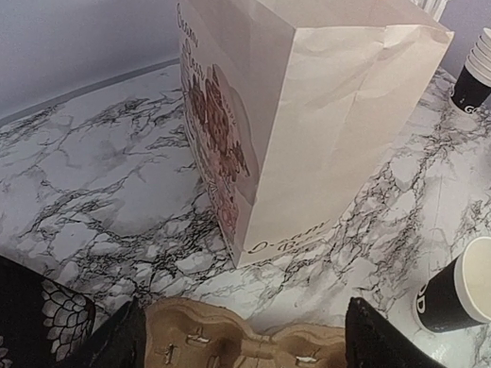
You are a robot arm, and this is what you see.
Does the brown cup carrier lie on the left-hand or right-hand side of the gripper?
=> left
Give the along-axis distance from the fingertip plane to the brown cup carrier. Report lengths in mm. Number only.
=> 106
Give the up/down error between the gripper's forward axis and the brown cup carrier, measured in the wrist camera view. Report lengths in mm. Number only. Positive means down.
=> 179
